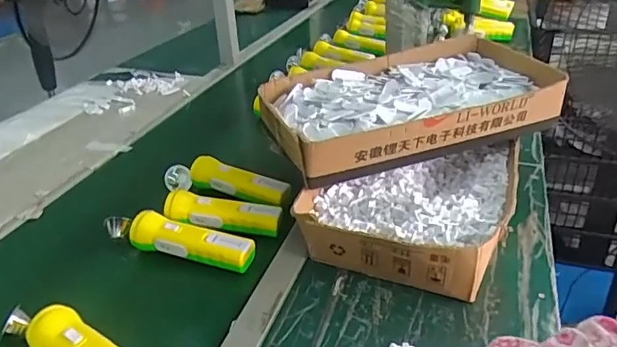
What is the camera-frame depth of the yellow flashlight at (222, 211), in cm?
72.0
